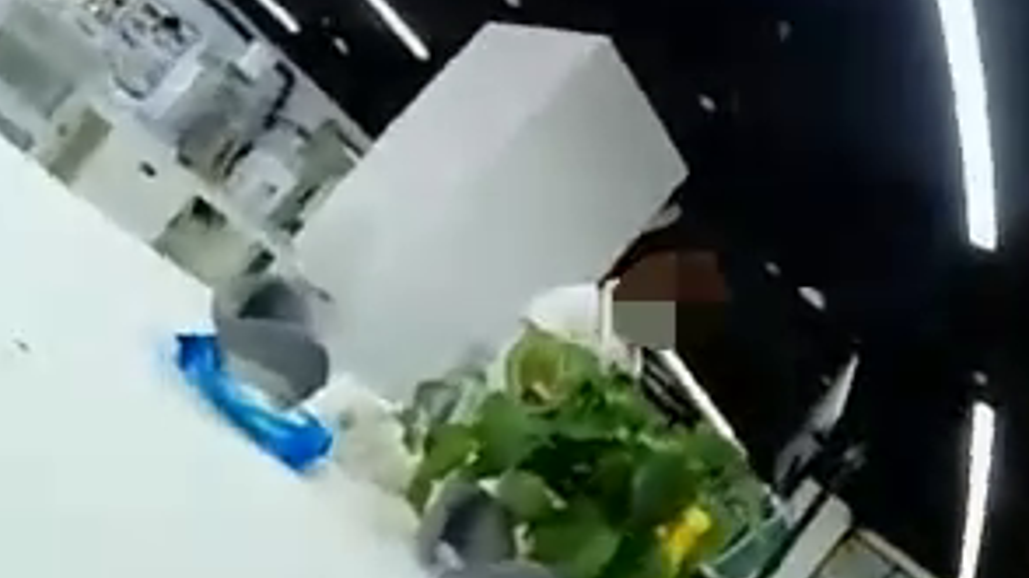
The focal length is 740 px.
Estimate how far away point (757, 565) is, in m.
1.86
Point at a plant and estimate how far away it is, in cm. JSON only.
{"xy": [575, 450], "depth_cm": 70.4}
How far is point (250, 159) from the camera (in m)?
3.60
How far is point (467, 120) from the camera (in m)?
3.78
